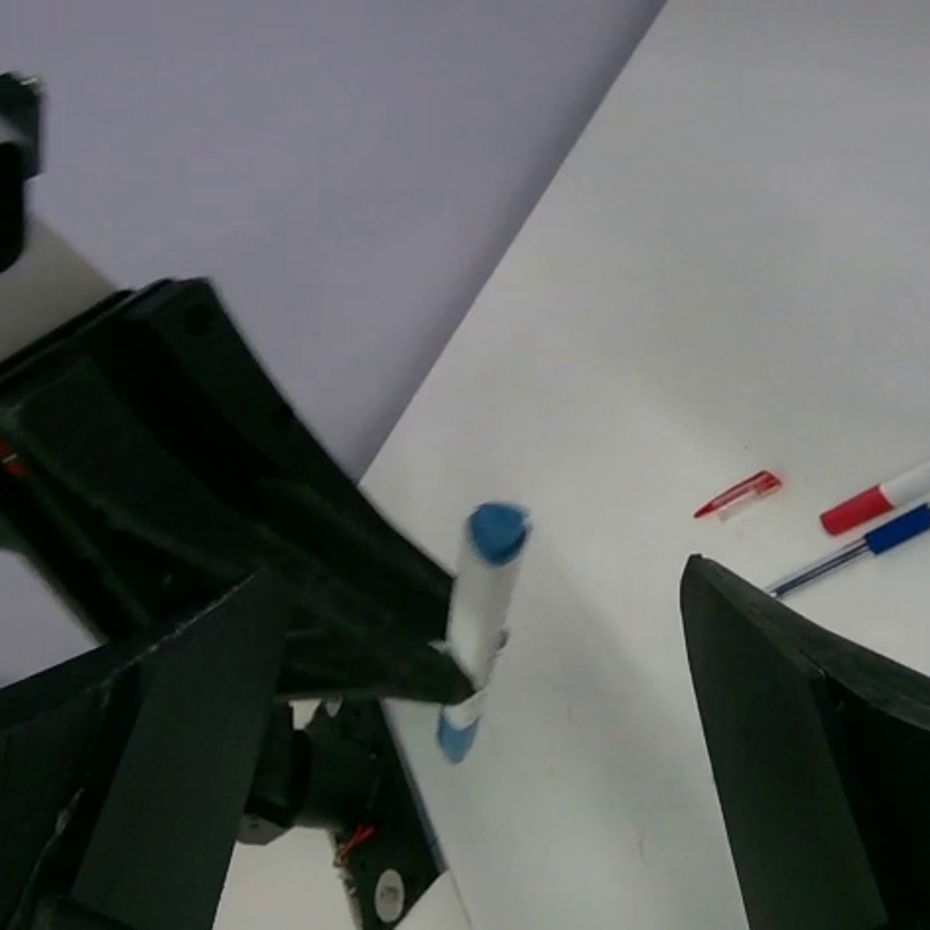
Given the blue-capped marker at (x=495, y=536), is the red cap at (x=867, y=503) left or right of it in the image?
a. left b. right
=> b
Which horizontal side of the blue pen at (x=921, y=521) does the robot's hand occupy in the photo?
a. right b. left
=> b
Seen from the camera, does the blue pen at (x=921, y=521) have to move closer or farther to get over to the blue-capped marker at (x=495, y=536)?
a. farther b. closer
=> b
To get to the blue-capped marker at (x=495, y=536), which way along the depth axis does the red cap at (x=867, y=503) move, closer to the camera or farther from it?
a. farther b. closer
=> b
